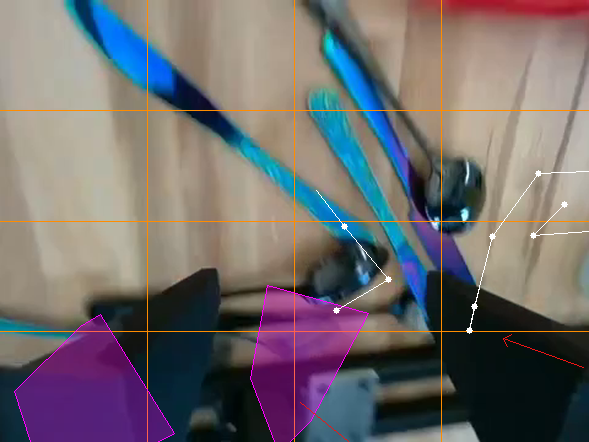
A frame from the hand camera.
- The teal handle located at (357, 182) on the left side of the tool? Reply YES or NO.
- NO
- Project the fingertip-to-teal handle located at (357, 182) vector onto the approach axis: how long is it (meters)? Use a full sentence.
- Along the tool axis, the teal handle located at (357, 182) sits beyond the tool tip by 0.154 m.
